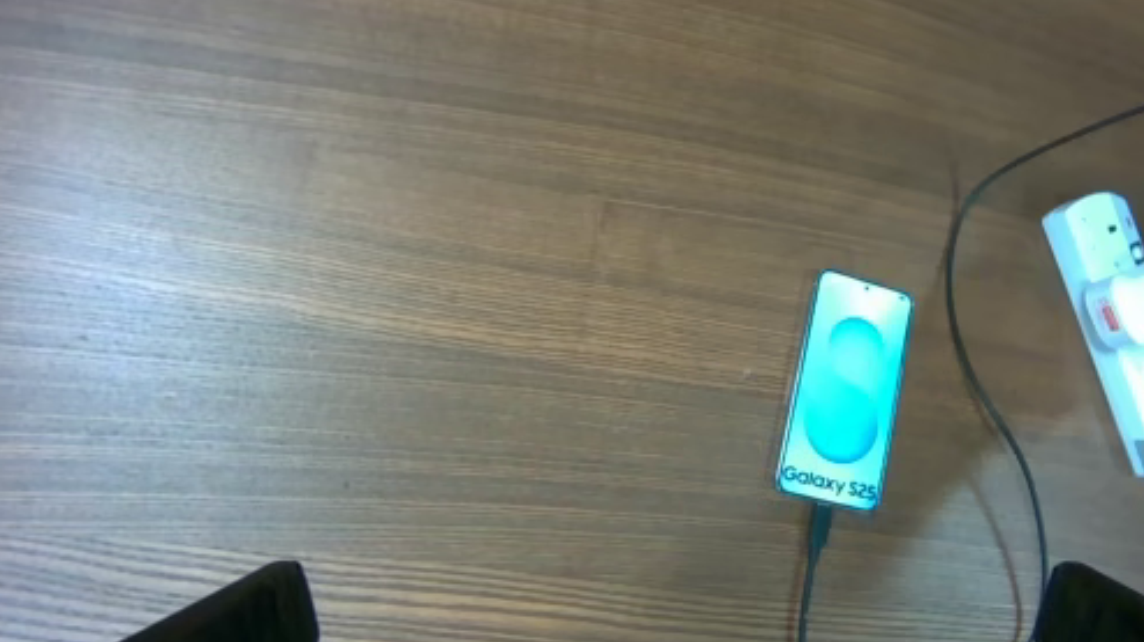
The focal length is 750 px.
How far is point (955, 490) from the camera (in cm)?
50.2
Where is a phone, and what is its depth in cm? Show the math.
Pixel: (846, 392)
Endpoints: (825, 501), (866, 284)
Apparent size = √((866 − 825)² + (501 − 284)²) = 221 px
True size ≈ 14.2 cm
Distance from the camera = focal length × true size ÷ apparent size = 750 × 14.2 ÷ 221 = 48.2 cm
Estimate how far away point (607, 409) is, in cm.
44.5
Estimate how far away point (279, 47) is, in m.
0.42
